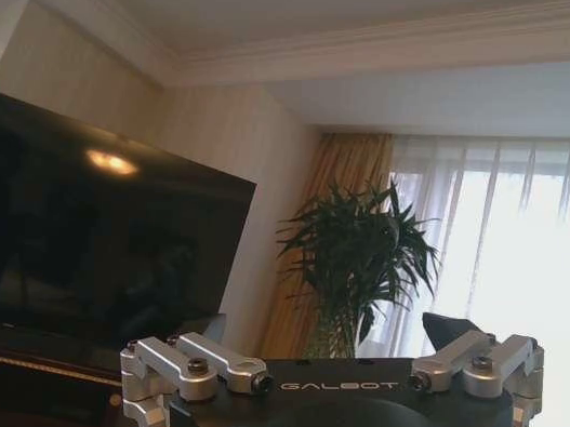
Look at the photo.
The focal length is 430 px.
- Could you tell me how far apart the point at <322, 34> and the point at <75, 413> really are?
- roughly 2.03m
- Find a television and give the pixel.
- <75, 240>
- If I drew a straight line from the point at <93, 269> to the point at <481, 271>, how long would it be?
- roughly 1.94m
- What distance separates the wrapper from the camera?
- I don't see a wrapper.
